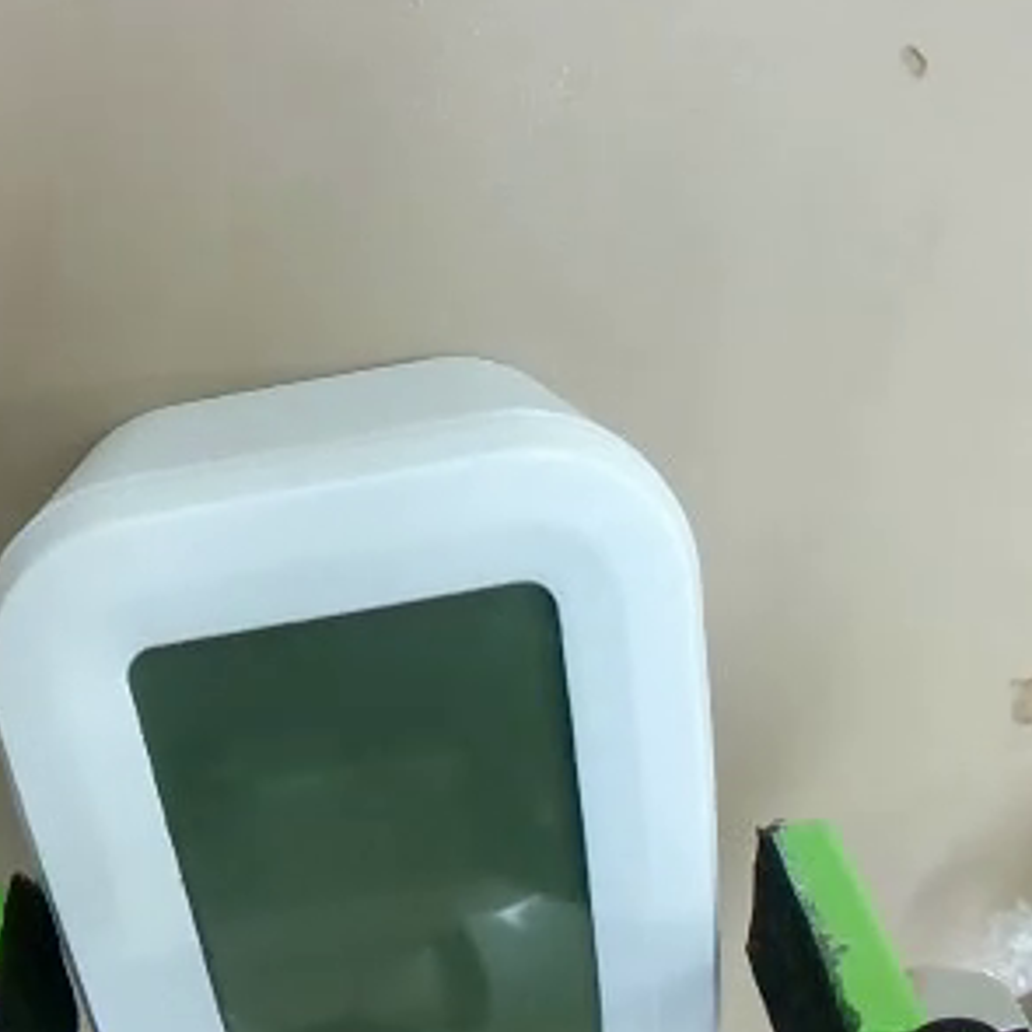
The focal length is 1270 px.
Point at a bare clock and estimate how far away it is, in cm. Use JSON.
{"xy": [348, 827], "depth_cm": 12.1}
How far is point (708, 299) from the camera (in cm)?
15.4
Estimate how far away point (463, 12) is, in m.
0.142
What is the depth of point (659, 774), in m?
0.121
